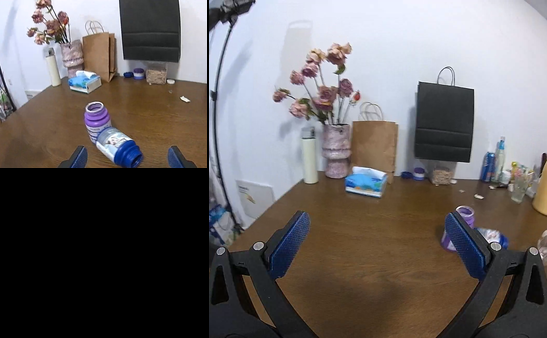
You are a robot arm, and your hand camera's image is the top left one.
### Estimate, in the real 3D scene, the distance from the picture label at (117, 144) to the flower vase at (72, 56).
0.625 meters

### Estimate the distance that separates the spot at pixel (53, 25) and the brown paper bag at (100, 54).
0.305 meters

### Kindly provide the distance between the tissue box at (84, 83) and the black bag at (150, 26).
0.371 meters

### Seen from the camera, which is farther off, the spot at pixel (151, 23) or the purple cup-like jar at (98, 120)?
the spot at pixel (151, 23)

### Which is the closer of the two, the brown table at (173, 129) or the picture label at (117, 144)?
the picture label

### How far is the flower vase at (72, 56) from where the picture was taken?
0.759 meters

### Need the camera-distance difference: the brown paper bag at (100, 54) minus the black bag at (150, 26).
0.207 meters

